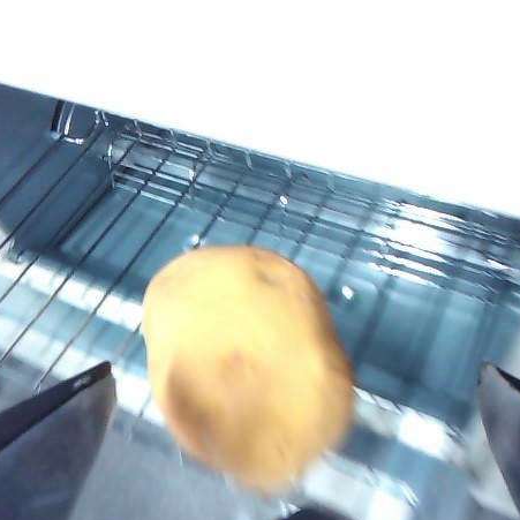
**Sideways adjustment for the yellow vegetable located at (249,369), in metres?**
0.013 m left

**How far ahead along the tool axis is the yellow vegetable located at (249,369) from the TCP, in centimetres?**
0.9 cm

